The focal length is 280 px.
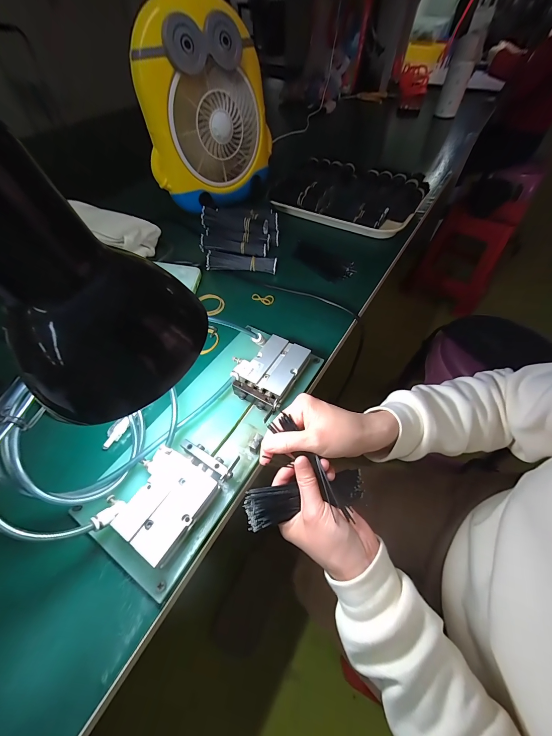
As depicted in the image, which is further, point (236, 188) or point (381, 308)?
point (381, 308)

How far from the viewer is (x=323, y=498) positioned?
263mm

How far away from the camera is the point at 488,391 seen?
1.039 feet

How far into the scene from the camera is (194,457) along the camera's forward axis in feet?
0.870

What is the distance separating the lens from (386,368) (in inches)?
69.62

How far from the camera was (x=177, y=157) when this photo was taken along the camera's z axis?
502 millimetres

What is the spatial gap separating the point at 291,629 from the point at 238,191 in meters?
1.149

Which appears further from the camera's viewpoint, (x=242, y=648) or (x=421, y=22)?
(x=421, y=22)

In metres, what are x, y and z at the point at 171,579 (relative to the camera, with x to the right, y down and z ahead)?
(-0.084, 0.170, 0.225)

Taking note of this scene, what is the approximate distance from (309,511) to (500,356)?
0.648 meters

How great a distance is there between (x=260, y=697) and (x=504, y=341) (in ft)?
3.393

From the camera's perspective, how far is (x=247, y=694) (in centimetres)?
67.3

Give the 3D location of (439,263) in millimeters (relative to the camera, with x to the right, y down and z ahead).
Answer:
(902, -578, 1541)

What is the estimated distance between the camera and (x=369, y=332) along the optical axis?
5.734ft

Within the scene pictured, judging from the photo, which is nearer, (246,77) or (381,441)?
(381,441)

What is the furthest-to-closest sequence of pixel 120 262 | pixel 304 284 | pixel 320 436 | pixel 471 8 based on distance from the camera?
pixel 471 8
pixel 304 284
pixel 320 436
pixel 120 262

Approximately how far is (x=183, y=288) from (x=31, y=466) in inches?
7.63

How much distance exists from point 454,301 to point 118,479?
1885mm

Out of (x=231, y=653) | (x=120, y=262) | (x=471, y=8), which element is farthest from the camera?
(x=471, y=8)

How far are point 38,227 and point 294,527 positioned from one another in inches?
11.11

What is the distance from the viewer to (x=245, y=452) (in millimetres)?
284

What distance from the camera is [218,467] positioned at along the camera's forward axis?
256 mm

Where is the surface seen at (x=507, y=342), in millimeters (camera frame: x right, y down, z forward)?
(534, -59, 645)
